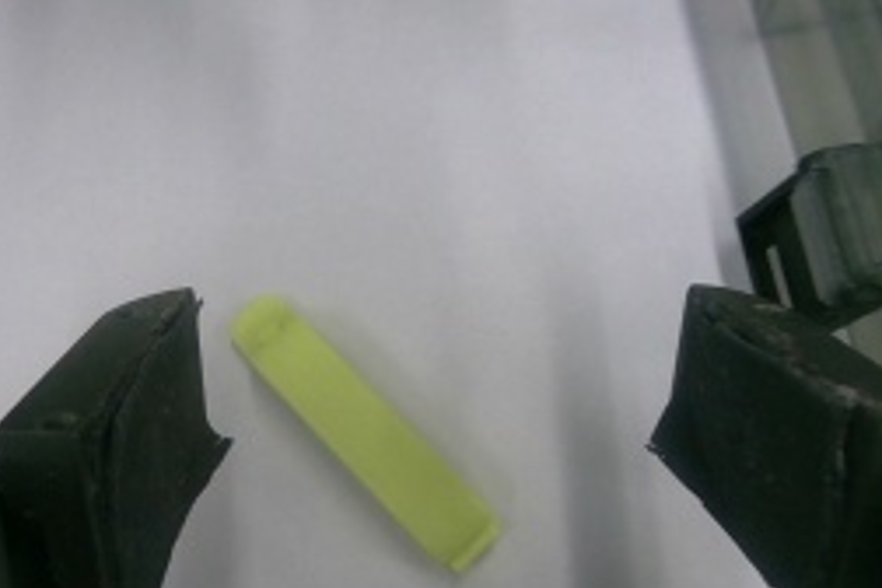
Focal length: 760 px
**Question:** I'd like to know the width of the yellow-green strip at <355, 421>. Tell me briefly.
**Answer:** The width across the yellow-green strip at <355, 421> works out to 0.012 m.

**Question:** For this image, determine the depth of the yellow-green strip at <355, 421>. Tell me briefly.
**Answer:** From where the picture was taken, the yellow-green strip at <355, 421> is about 0.135 m away.

